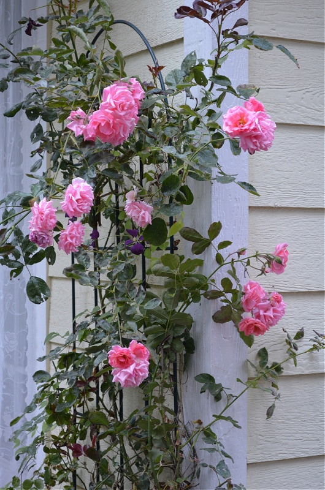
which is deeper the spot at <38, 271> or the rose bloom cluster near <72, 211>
the spot at <38, 271>
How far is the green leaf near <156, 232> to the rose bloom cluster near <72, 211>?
0.2 m
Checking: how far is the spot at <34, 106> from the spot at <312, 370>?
1.0 m
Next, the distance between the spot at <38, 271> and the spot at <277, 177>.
0.9 m
